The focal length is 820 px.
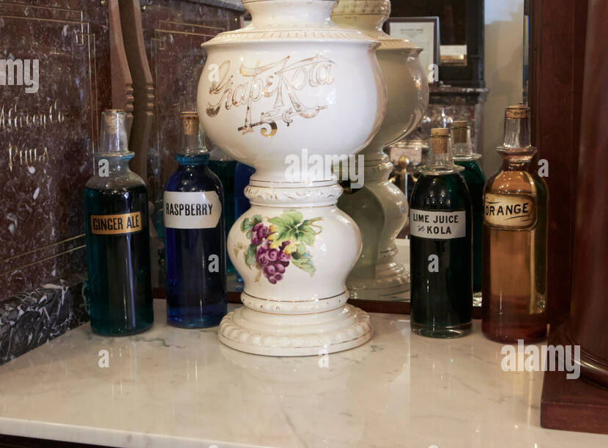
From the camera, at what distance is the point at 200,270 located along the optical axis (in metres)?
1.21

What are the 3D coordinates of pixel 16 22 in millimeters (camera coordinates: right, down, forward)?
(-386, -271, 1100)

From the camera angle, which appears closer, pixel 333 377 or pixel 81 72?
pixel 333 377

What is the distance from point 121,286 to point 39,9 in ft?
1.33

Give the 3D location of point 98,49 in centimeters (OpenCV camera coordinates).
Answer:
(-32, -27, 128)

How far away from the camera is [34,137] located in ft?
3.75

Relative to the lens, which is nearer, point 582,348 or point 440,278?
point 582,348

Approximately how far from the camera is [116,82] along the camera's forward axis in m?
1.31

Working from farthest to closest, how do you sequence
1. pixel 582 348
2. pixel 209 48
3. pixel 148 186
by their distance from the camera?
1. pixel 148 186
2. pixel 209 48
3. pixel 582 348

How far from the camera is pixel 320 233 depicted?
1080mm

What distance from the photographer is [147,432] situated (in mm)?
869

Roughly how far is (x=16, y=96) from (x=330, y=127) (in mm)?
428

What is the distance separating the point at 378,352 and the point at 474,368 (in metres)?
0.14

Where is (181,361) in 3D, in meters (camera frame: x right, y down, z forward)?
(-0.16, 0.18, 1.09)

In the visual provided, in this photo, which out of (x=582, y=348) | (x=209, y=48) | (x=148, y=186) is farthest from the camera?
(x=148, y=186)

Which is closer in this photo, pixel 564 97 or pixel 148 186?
pixel 564 97

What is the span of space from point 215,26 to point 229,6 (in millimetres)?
59

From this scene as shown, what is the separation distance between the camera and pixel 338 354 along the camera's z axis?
3.63 feet

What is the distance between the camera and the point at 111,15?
4.26 feet

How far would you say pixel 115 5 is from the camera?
1.30 metres

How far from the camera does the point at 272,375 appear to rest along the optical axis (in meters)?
1.03

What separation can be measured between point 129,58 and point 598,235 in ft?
2.71

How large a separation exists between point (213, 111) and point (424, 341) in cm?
43
